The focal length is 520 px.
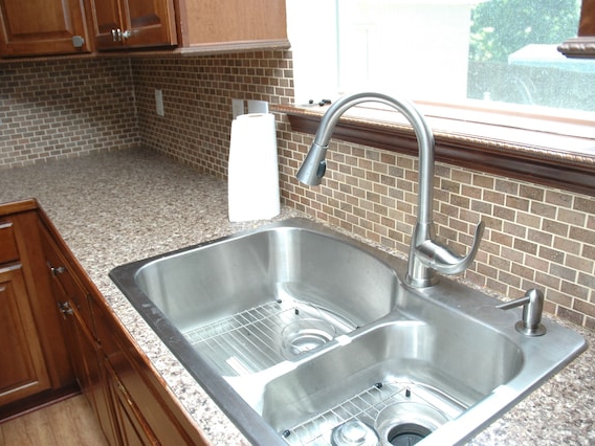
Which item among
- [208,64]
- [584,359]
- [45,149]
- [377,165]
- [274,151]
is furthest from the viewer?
[45,149]

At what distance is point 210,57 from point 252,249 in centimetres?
82

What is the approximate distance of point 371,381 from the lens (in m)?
1.08

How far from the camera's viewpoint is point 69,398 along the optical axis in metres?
2.21

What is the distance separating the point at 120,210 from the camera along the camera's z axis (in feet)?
5.57

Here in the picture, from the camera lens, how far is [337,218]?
1.46 meters

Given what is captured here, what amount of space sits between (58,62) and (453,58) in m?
1.85

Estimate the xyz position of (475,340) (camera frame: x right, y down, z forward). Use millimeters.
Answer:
(338, 224, 986)

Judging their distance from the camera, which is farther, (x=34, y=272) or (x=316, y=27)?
(x=34, y=272)

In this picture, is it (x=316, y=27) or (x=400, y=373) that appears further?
(x=316, y=27)

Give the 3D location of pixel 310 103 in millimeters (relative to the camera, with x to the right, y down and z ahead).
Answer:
(38, -348, 1503)

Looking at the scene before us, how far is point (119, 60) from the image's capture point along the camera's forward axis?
8.23 feet

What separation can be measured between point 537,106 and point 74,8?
4.99 ft

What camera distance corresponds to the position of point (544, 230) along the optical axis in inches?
37.5

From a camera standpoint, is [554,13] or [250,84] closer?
[554,13]

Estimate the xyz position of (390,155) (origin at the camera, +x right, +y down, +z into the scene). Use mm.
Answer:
(220, -160, 1228)

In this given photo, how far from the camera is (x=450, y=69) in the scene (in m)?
1.26

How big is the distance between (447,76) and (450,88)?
3 centimetres

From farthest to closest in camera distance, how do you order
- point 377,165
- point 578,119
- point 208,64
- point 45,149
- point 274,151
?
point 45,149
point 208,64
point 274,151
point 377,165
point 578,119

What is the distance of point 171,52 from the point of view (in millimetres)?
1356

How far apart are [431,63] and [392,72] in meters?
0.14

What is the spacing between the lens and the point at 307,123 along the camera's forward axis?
4.74ft

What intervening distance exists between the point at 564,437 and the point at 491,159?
0.49m
